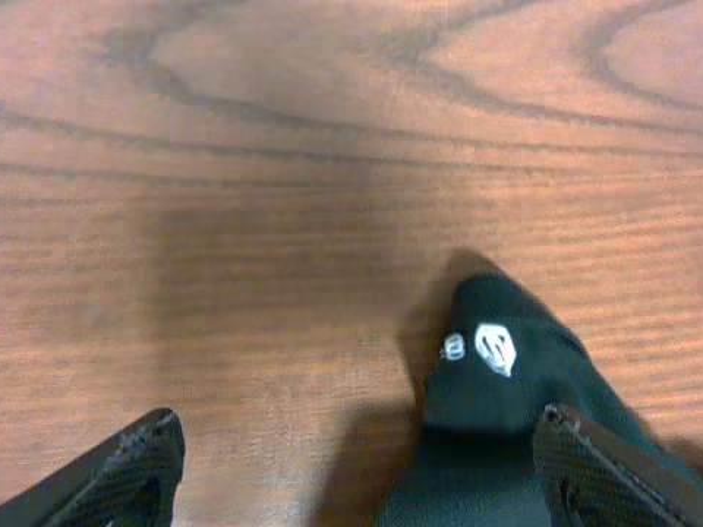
**Question:** Estimate how far from the lens pixel (670, 273) is.
**Answer:** The camera is 20.2 centimetres from pixel (670, 273).

**Question:** Between pixel (670, 273) and pixel (199, 193), what's the distance?
**Answer:** Close to 19.8 centimetres.

**Question:** How much distance separates the camera from pixel (384, 169)?
**Answer:** Close to 19.1 centimetres.

